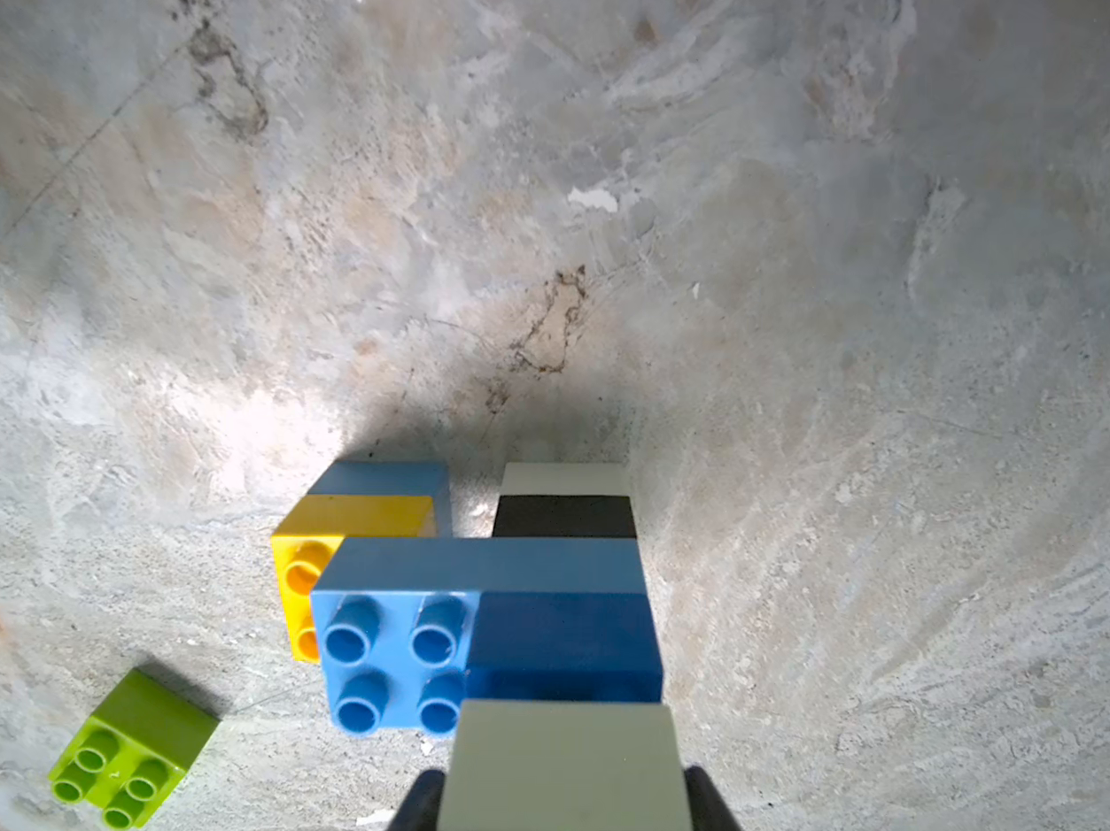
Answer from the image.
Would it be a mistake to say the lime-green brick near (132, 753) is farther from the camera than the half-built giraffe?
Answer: no
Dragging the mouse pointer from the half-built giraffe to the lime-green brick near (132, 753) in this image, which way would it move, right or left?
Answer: left
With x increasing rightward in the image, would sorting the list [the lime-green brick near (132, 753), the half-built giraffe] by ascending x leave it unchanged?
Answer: yes
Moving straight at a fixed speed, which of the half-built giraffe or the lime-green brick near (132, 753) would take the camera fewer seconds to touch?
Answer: the half-built giraffe
